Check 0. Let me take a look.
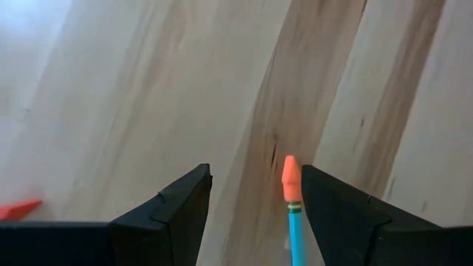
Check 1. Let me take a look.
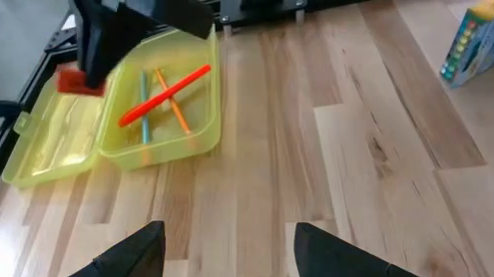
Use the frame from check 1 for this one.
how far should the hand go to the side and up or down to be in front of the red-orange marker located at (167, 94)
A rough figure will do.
Move the gripper 2 in to the left and 1 in up.
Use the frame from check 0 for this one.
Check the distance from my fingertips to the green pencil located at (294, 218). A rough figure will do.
It measures 2 in.
